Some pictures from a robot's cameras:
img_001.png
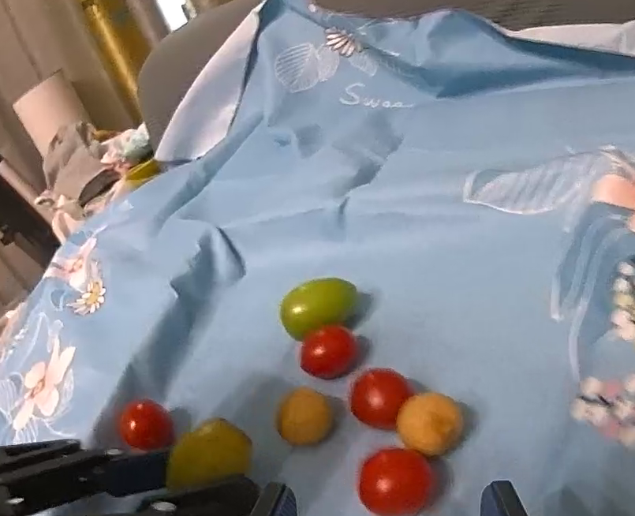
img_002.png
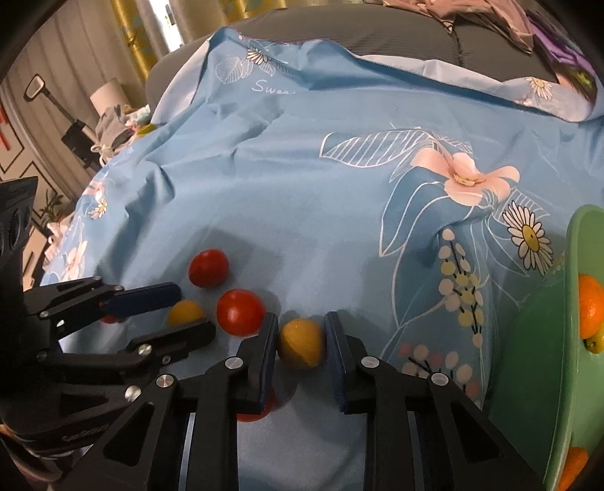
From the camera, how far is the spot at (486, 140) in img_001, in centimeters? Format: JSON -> {"answer_cm": 38.5}
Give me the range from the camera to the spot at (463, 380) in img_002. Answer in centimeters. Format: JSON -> {"answer_cm": 6.6}
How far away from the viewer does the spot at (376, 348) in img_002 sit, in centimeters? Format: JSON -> {"answer_cm": 11.2}
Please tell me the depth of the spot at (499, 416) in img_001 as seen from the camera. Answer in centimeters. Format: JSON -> {"answer_cm": 18.5}
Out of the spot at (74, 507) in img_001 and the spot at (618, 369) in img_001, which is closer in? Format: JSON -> {"answer": "spot at (618, 369) in img_001"}
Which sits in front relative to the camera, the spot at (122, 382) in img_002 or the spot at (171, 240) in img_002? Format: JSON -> {"answer": "spot at (122, 382) in img_002"}
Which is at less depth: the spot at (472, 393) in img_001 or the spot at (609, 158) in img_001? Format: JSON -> {"answer": "spot at (472, 393) in img_001"}
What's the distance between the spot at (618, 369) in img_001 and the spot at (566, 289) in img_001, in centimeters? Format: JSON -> {"answer_cm": 8.1}
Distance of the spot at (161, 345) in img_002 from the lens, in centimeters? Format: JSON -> {"answer_cm": 10.0}
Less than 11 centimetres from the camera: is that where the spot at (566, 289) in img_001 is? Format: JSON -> {"answer": false}
